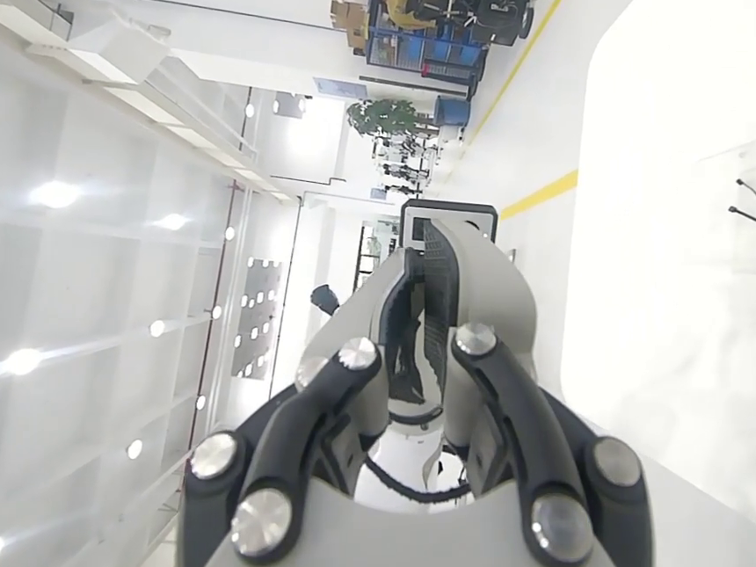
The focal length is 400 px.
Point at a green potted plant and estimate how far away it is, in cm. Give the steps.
Pixel: (375, 116)
Opposite edges: (348, 118), (418, 114)
Span in the image = sqrt((418 - 348)^2 + (118 - 114)^2) = 70 px
Actual span ≈ 112.3 cm
Depth = focal length * actual span / span in the image = 400 * 112.3 / 70 = 641.7 cm
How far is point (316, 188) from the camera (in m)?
7.829
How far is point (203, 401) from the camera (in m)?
6.623
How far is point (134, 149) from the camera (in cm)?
541.1
